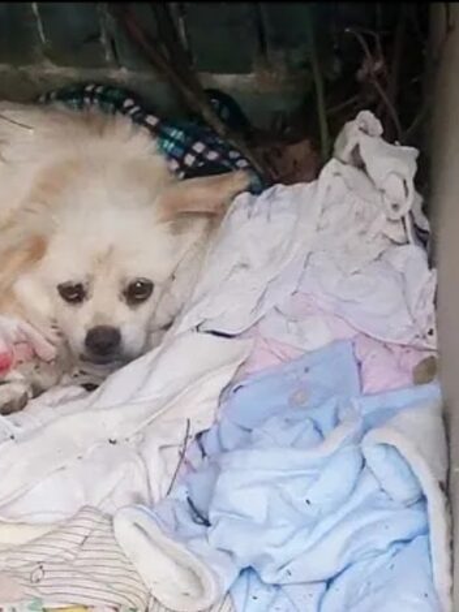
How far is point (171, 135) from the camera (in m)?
2.252
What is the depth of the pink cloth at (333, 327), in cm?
198.6
